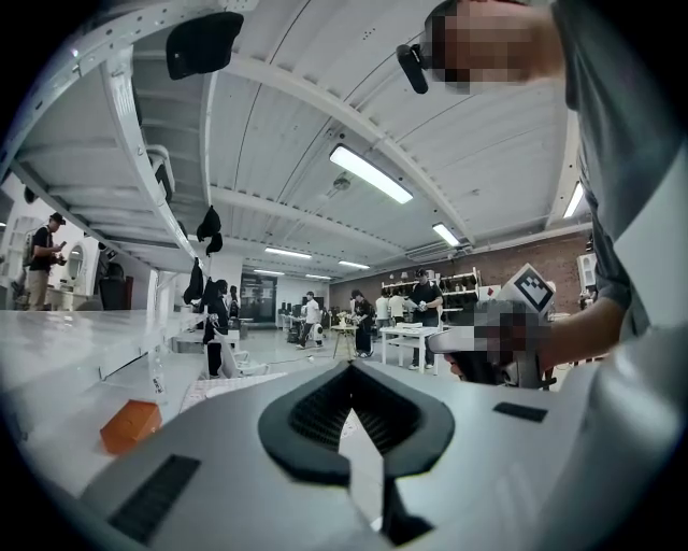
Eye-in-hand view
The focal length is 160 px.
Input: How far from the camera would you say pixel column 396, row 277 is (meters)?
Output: 5.009 meters
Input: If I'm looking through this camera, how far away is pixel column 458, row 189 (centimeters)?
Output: 200.0 centimeters
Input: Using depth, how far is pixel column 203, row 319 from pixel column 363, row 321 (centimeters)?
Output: 295.0 centimeters
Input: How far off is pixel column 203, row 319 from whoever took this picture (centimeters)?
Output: 121.5 centimeters
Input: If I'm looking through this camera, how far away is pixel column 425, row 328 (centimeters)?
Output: 234.4 centimeters
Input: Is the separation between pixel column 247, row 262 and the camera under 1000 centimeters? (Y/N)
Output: Y
